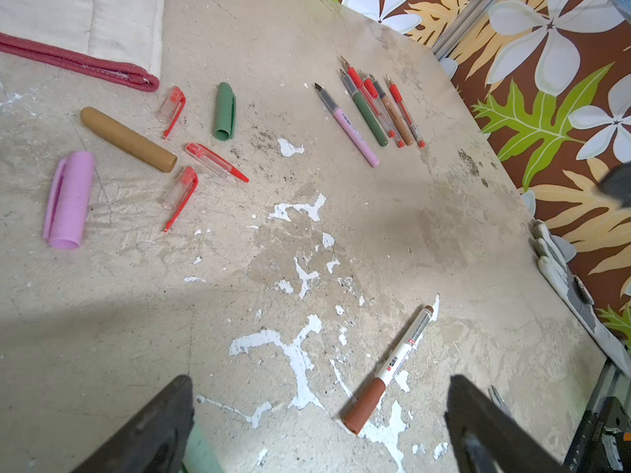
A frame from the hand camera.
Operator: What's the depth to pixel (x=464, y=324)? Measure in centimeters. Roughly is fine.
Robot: 31 centimeters
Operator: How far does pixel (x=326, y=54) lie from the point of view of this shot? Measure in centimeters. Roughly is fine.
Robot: 41 centimeters
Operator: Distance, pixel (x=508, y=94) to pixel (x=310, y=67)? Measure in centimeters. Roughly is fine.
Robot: 55 centimeters
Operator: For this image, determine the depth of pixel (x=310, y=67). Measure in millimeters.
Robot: 371 millimeters
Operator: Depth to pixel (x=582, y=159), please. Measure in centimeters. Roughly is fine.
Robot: 56 centimeters
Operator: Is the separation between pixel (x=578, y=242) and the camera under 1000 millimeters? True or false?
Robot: True
